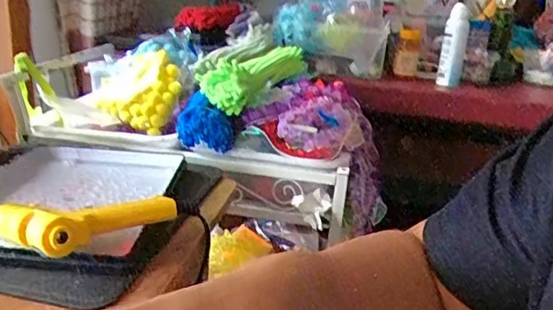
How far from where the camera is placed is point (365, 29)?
103.1cm

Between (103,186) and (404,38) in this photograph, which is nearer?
(103,186)

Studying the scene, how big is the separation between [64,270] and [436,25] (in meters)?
0.95

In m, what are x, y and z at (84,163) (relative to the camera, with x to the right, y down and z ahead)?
(-0.231, 0.010, 0.637)

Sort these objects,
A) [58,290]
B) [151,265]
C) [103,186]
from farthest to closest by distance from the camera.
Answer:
[103,186], [151,265], [58,290]

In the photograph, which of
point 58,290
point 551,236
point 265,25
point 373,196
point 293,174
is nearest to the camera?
point 551,236

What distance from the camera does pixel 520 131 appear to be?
108.3 centimetres

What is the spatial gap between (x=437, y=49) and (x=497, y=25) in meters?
0.14

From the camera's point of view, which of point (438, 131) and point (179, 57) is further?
point (438, 131)

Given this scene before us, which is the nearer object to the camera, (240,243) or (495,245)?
(495,245)

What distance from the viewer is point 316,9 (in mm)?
1038

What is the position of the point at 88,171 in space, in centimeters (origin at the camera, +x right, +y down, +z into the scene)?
(-22.1, 2.0, 61.9)

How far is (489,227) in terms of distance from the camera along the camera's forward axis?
29.0 centimetres

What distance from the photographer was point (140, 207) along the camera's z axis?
45.5 centimetres

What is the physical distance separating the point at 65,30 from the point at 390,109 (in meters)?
0.77

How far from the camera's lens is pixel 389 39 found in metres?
1.05

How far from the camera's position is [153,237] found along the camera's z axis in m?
0.47

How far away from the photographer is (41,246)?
14.97 inches

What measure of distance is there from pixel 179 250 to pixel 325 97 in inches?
13.85

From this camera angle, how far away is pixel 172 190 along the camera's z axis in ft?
1.86

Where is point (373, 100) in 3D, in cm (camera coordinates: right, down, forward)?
(18.4, -10.4, 100.6)

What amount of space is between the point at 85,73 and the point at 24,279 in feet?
1.94

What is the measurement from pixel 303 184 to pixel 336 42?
35.8 centimetres
